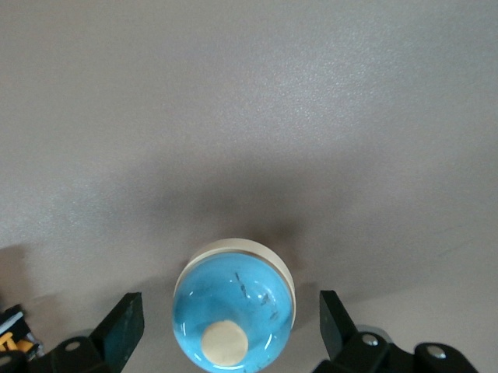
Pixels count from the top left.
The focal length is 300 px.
Q: Tell the distance of the fingers tips to the glossy light-blue dome-shaped bell.
A: 38 mm
